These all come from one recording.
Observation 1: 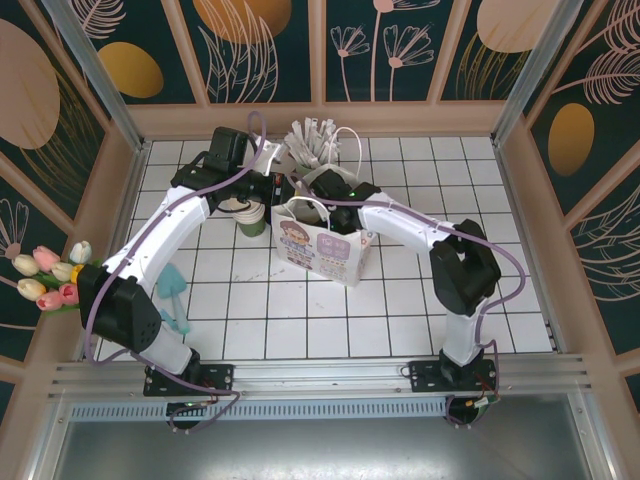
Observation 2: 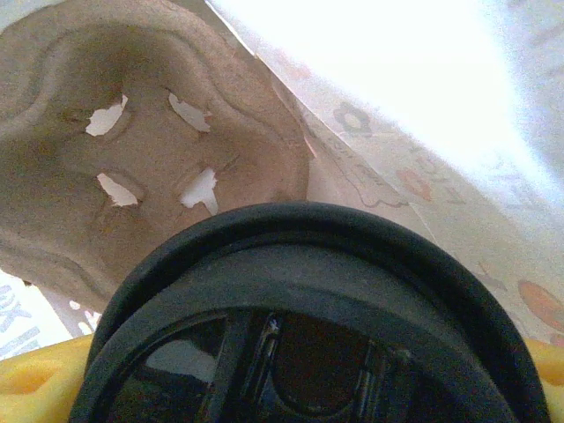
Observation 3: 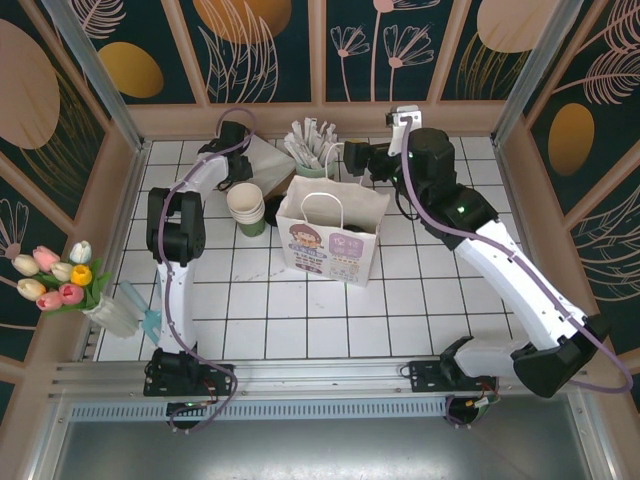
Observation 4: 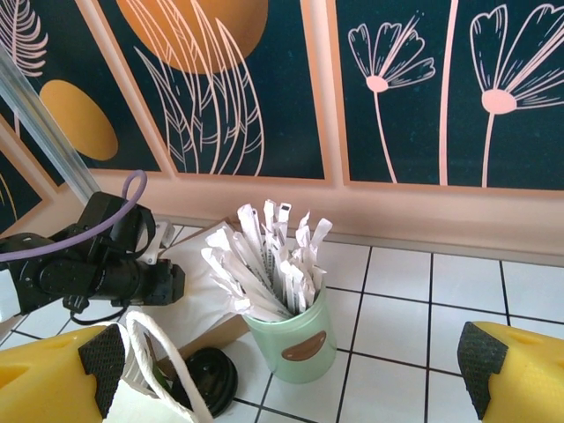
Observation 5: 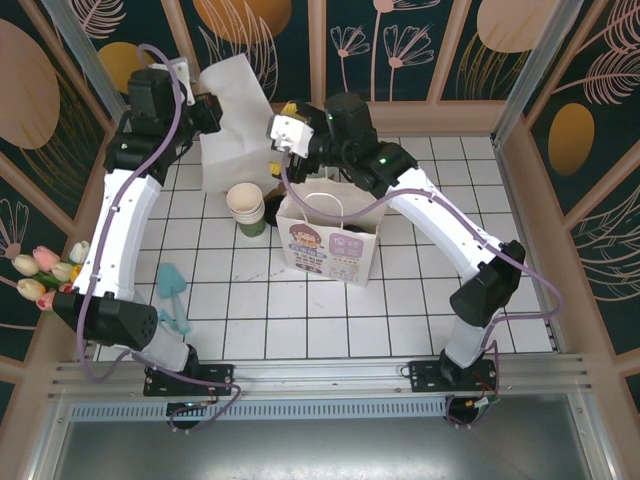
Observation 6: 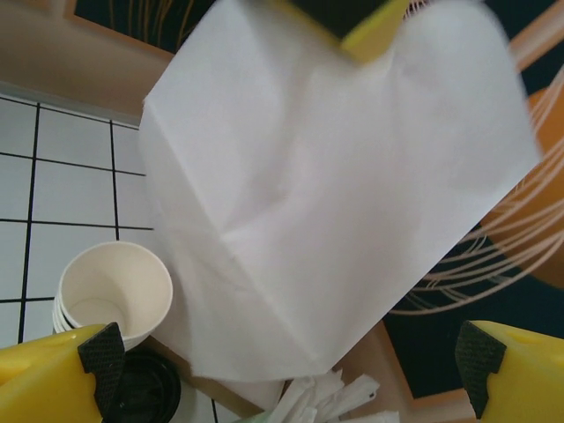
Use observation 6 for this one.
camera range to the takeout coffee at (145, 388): 37.7 cm.
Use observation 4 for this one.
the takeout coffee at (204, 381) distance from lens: 47.0 cm.
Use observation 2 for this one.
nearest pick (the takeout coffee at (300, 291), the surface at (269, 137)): The takeout coffee at (300, 291).
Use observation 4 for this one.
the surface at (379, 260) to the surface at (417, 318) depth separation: 8.9 cm.
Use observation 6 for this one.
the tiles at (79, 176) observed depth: 49.1 cm.
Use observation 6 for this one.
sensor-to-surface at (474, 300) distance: 43.1 cm.
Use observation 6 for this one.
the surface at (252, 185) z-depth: 18.4 cm.
